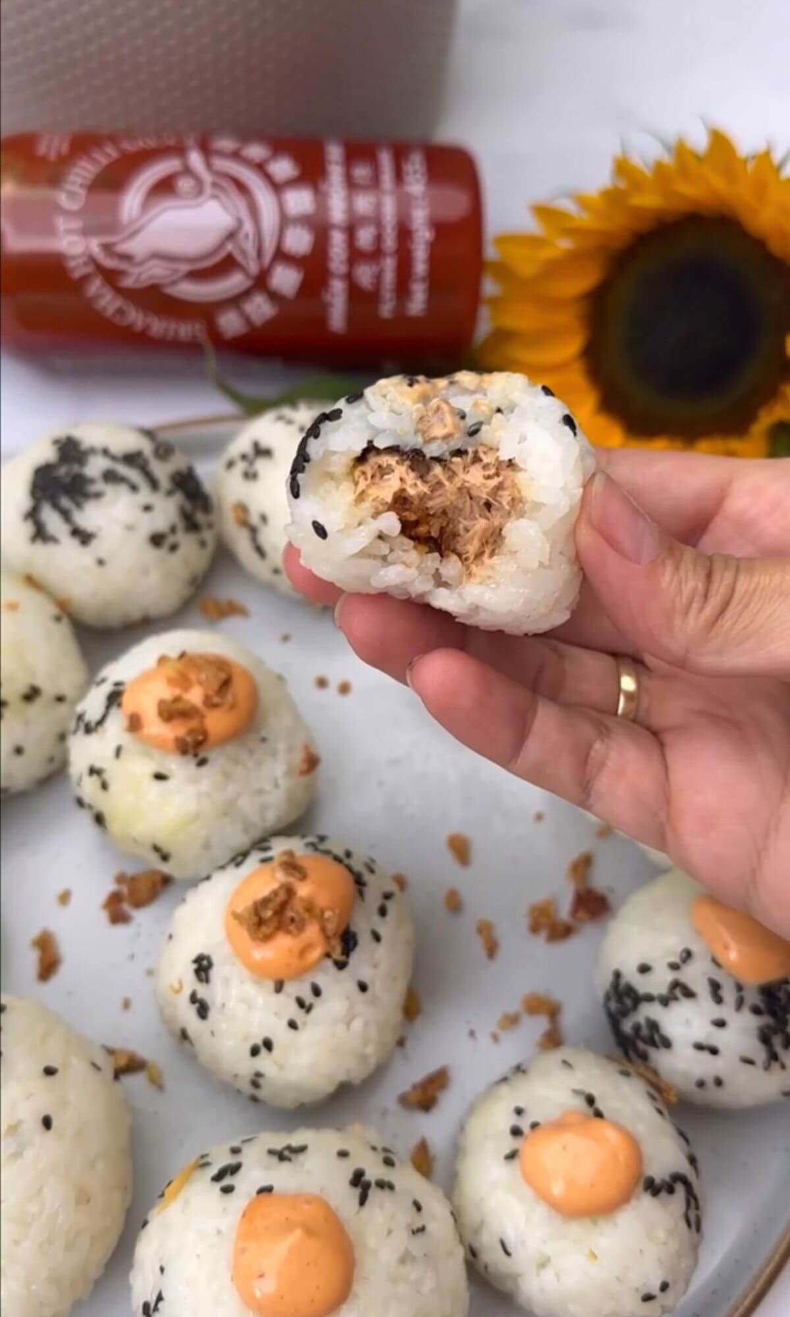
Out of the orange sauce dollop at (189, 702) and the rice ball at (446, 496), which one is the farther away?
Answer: The orange sauce dollop.
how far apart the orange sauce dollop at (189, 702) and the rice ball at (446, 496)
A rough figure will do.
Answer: 9 cm.
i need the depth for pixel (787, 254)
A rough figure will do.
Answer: 32 cm.
